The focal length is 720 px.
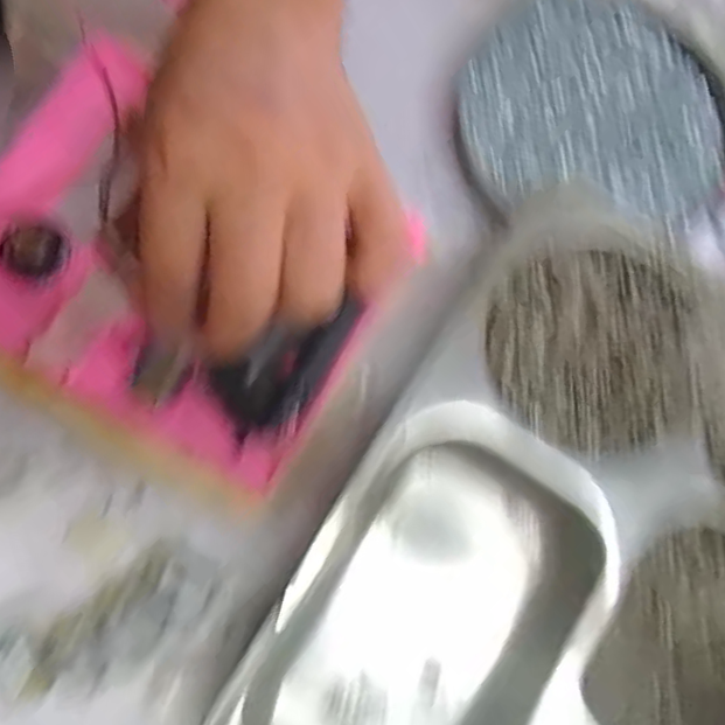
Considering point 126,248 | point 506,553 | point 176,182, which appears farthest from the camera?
point 506,553

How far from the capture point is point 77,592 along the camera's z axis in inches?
11.75

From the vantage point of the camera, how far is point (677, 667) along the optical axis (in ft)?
0.970

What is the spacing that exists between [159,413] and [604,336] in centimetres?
18.5

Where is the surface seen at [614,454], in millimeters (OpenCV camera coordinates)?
(104, 38, 299)

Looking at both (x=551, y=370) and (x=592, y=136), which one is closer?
(x=551, y=370)

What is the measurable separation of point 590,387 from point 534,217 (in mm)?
80

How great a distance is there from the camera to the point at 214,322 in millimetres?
229

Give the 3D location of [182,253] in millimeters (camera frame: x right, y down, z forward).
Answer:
(-57, -34, 224)

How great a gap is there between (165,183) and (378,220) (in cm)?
6.9

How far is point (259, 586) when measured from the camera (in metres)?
0.307

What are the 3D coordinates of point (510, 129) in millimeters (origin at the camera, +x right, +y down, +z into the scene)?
(73, -115, 349)

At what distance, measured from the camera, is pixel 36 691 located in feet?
0.934

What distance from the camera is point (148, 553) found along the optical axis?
0.303 m

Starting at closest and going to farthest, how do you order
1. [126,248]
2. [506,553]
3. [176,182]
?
[176,182] → [126,248] → [506,553]

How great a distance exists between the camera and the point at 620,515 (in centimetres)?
29.9

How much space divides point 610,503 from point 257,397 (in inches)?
5.94

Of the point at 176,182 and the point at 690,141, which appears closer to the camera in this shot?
the point at 176,182

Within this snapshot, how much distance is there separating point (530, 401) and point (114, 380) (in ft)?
0.557

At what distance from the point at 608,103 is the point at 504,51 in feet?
0.188

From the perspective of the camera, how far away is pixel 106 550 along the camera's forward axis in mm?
304

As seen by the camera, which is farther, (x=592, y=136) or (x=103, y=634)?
(x=592, y=136)

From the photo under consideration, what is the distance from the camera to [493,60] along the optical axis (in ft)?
1.148
